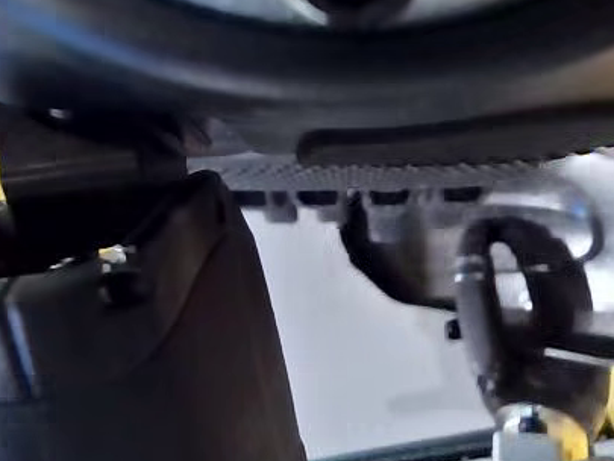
depth of point (x=26, y=134)
No need to be exact.
6 centimeters
Tell me how far into the scene point (x=243, y=388) sits, measured from the camera. No need to be exact.
7 centimeters
Let me know the depth of point (x=399, y=26). No need to be exact.
5 centimeters
Could you estimate how far point (x=260, y=155) is from the camera? No need to be exact.
7 centimeters
At what distance from the camera does point (x=129, y=392) appear? No need to be exact.
5 centimeters
i need the depth for point (x=523, y=378)
No need to be exact.
28 centimeters
